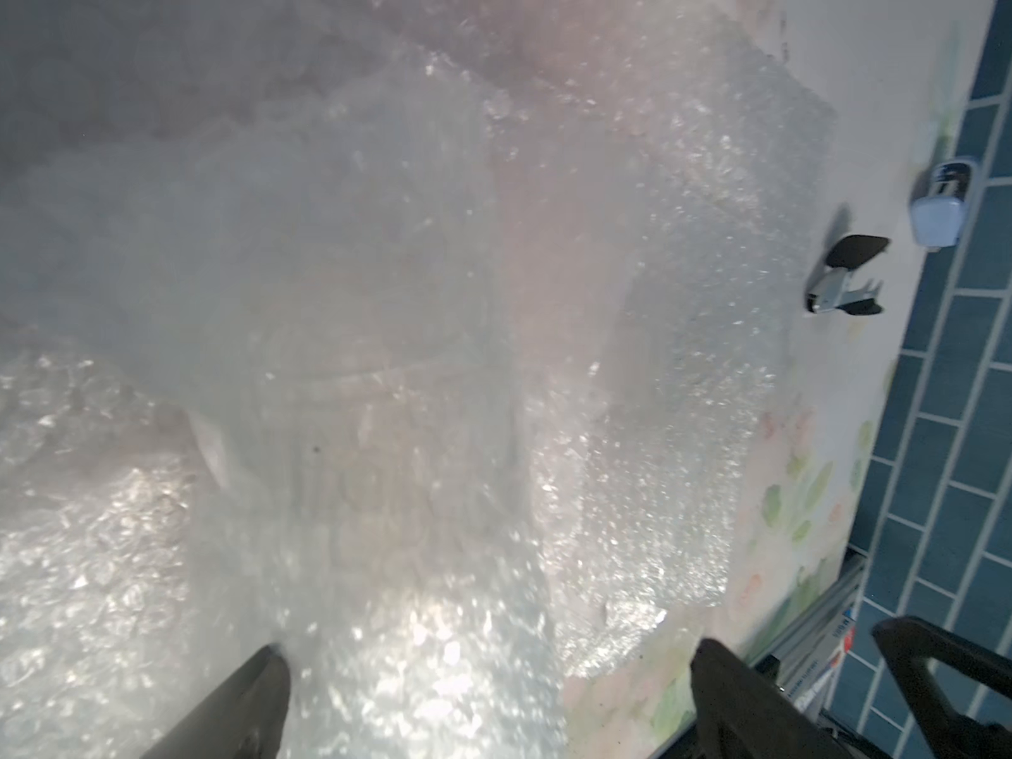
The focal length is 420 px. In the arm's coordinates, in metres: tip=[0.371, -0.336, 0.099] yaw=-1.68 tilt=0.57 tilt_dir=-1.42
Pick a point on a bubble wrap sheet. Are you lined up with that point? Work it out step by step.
Bubble wrap sheet: pixel (434, 259)
Where the gripper would land: (381, 482)
Error right in the image ≈ 0.024 m
Error up in the image ≈ 0.074 m
Image right, in the arm's axes = (cos(yaw), sin(yaw)) = (cos(-1.68), sin(-1.68)) = (-0.109, -0.994)
Image up, in the arm's axes = (-sin(yaw), cos(yaw)) = (0.994, -0.109)
Move = error right × image right + error up × image up = 0.024 × (-0.109, -0.994) + 0.074 × (0.994, -0.109) = (0.071, -0.032) m
New position = tip + move = (0.371, -0.336) + (0.071, -0.032) = (0.442, -0.368) m
Distance to move = √(0.071² + (-0.032)²) = 0.078 m
Lined up (within 0.02 m)? 0.078 ≥ 0.02, so no
